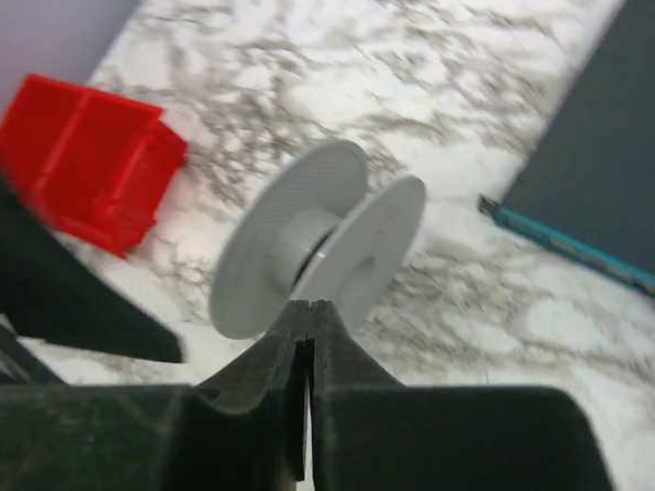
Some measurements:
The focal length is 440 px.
distance camera point (x=56, y=457)
Say it as you would aloud.
Three centimetres
distance camera point (x=576, y=129)
Say it as you would aloud.
Forty centimetres
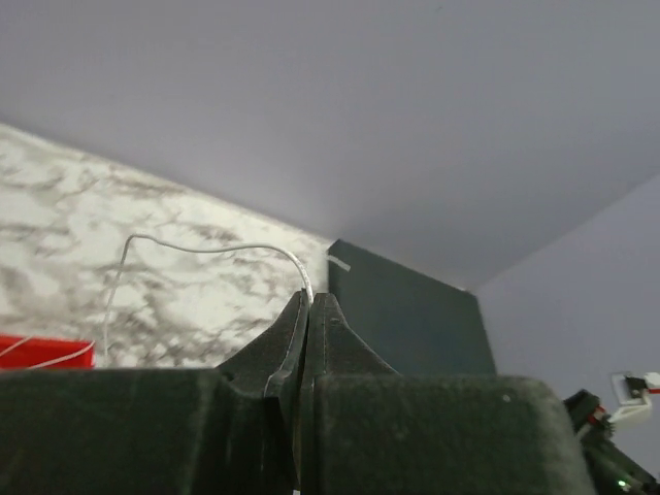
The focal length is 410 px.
distance camera point (x=350, y=116)
Say it as you would aloud.
Sixty-eight centimetres
distance camera point (x=362, y=322)
Say it as you would aloud.
Seventy-eight centimetres
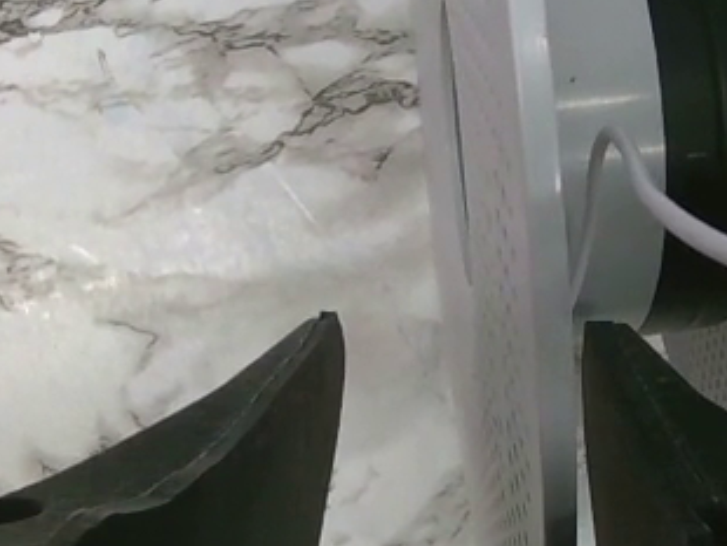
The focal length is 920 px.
distance camera point (x=181, y=186)
Say it as you would aloud.
Twenty-eight centimetres
distance camera point (x=85, y=216)
Say it as you would aloud.
Twenty-eight centimetres
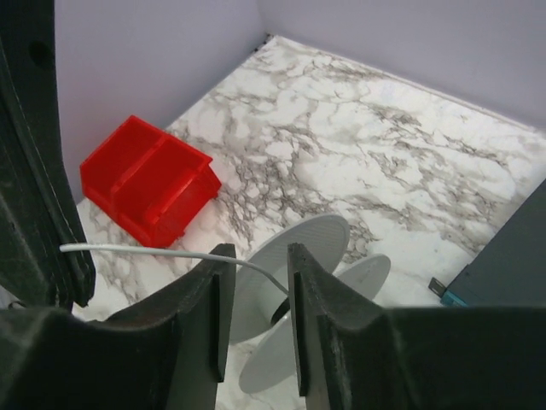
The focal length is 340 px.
distance camera point (x=105, y=177)
Say it as you would aloud.
Sixty-five centimetres
distance camera point (x=247, y=187)
Say it as you would aloud.
Sixty centimetres
